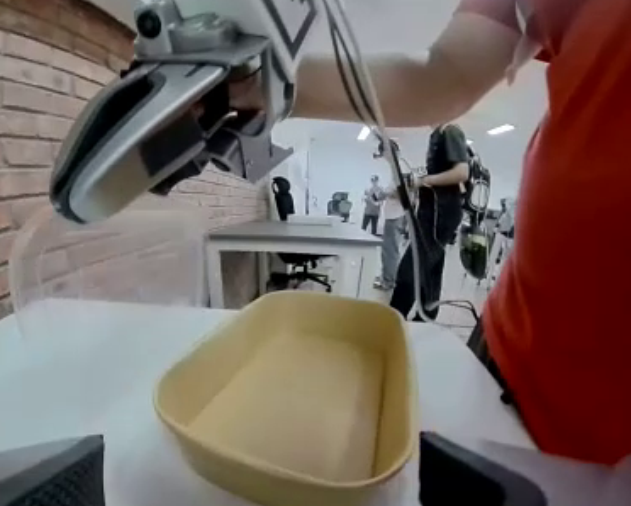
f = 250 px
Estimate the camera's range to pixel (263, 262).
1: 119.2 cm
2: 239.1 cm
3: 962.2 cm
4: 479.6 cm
2
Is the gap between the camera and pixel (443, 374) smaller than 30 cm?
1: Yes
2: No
1
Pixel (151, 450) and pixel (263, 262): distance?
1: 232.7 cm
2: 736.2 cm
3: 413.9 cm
1
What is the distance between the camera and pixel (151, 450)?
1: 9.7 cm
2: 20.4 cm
1
